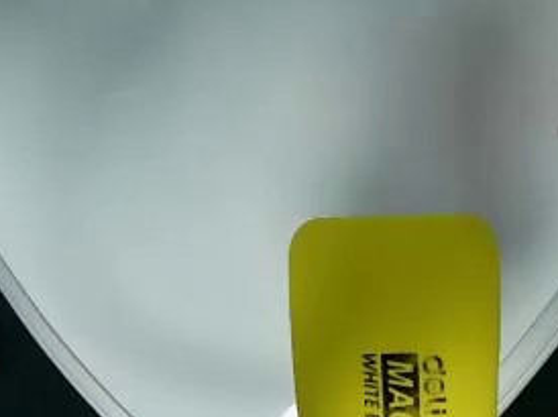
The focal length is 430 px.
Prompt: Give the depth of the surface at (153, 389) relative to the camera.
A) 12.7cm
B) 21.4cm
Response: B

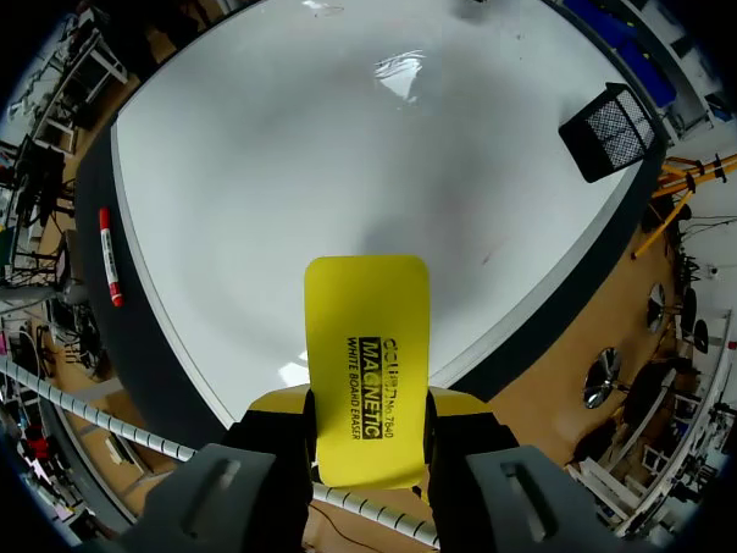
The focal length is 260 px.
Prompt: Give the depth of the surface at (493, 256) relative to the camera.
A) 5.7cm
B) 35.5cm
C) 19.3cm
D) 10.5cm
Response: C

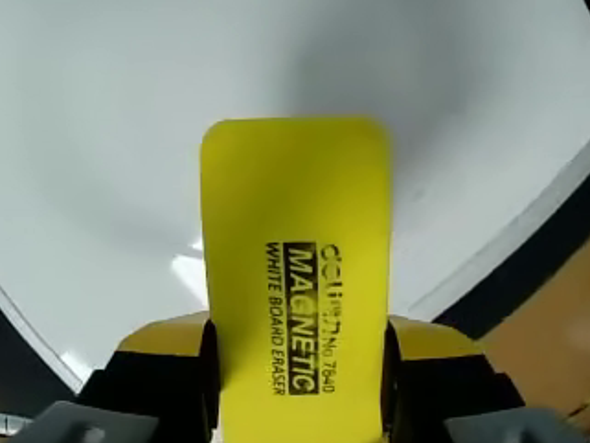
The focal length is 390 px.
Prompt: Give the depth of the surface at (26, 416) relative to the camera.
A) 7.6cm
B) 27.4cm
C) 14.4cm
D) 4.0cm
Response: B

